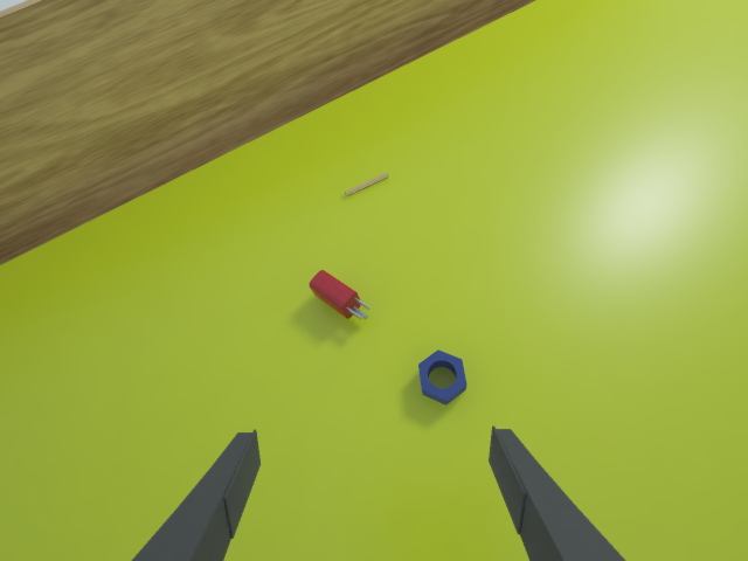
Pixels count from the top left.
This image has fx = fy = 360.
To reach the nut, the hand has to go right.
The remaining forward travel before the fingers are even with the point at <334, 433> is 145 mm.
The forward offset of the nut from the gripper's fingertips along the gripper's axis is 162 mm.
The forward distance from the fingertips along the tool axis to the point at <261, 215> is 352 mm.
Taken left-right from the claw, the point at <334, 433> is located 34 mm left.
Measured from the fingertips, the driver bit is 363 mm away.
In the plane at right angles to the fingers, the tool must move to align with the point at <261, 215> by 144 mm left and 49 mm up.
